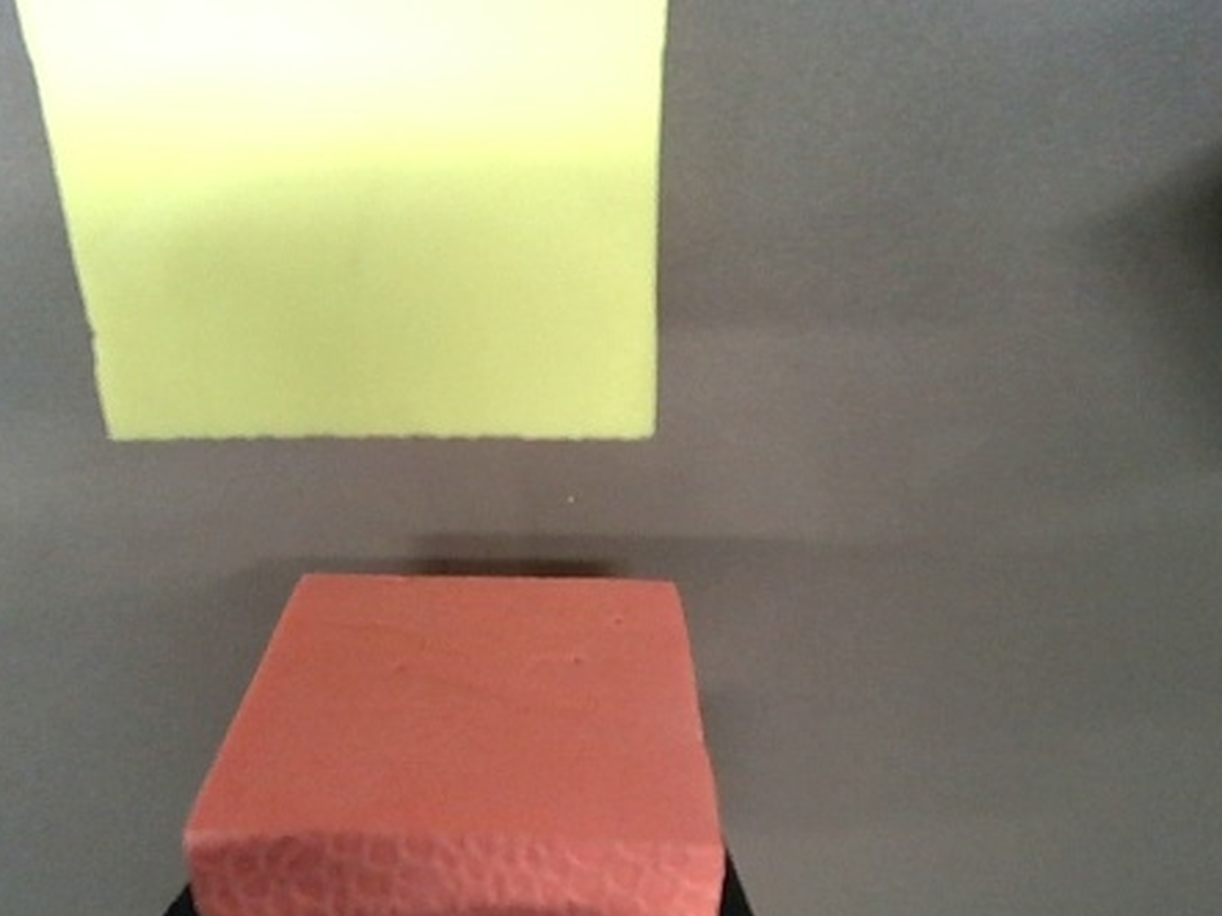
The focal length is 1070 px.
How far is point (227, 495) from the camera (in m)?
0.181
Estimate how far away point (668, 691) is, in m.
0.138
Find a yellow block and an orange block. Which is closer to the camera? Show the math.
Yellow block: pixel (359, 114), depth ≈ 14.4 cm
Orange block: pixel (451, 845), depth ≈ 11.4 cm
Comparison: 11.4 < 14.4
Closer: orange block
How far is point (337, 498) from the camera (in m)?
0.181
